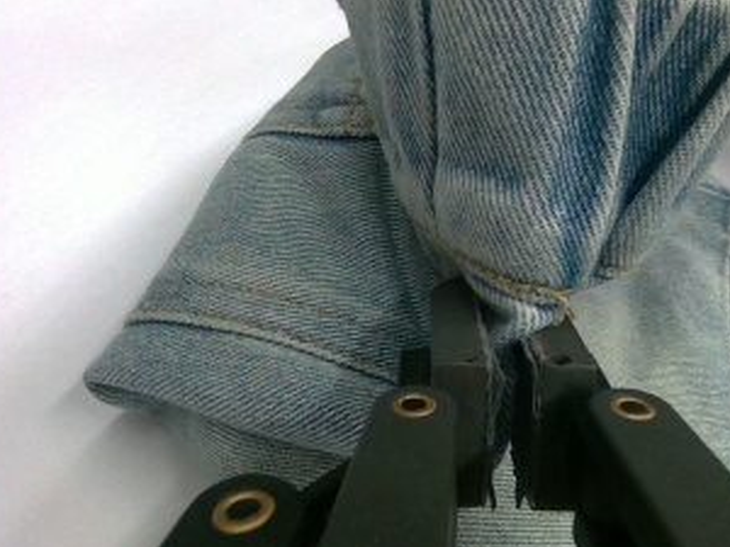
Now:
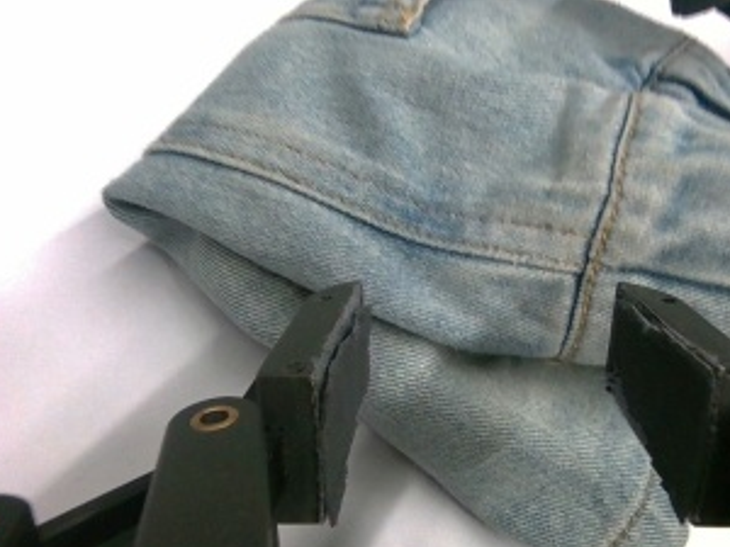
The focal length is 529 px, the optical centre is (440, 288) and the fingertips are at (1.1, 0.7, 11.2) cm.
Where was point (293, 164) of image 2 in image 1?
[295, 319]
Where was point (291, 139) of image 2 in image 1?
[289, 291]
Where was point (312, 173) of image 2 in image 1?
[318, 329]
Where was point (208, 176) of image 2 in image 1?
[195, 343]
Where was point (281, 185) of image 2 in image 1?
[283, 346]
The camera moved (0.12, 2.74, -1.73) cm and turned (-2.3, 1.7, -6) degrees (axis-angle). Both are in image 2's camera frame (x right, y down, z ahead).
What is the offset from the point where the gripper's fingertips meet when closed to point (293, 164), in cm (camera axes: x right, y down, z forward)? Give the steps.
Same point in image 1: (295, 319)
Lens distortion: small
Corrected for the turn = (295, 319) rotated by (2.3, -1.7, 6) degrees = (277, 282)
Disparity in y = 282 - 164 = 118 px
Pixels from centre = 282 - 288 = -6 px
Depth = (focal length * move down - pixels from centre * move ahead) / disparity = (529 * 2.74 - (-6) * (-1.73)) / 118 = (1449.46 - 10.38) / 118 = 1439.08 / 118 = 12.2 cm
Right of the camera = (x - centre x) * depth / focal length = (293 - 440) * 12.2 / 529 = -3.4 cm
Down from the camera = (y - centre y) * depth / focal length = (164 - 288) * 12.2 / 529 = -2.9 cm
Offset = (right, down, depth) - fingertips = (-3.4, -2.9, 12.2) - (1.1, 0.7, 11.2) = (-4.5, -3.6, 1.0) cm
If I closed now, would that point be between the fingertips? no
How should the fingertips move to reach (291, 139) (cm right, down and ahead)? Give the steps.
Same point in image 1: (289, 291)
Lens distortion: small
Corrected for the turn = (289, 291) rotated by (2.3, -1.7, 6) degrees = (273, 253)
Disparity in y = 253 - 139 = 114 px
Pixels from centre = 253 - 288 = -35 px
Depth = (focal length * move down - pixels from centre * move ahead) / disparity = (529 * 2.74 - (-35) * (-1.73)) / 114 = (1449.46 - 60.55) / 114 = 1388.91 / 114 = 12.2 cm
Right of the camera = (x - centre x) * depth / focal length = (291 - 440) * 12.2 / 529 = -3.4 cm
Down from the camera = (y - centre y) * depth / focal length = (139 - 288) * 12.2 / 529 = -3.4 cm
Offset = (right, down, depth) - fingertips = (-3.4, -3.4, 12.2) - (1.1, 0.7, 11.2) = (-4.5, -4.1, 1.0) cm
If I closed now, would that point be between the fingertips? no
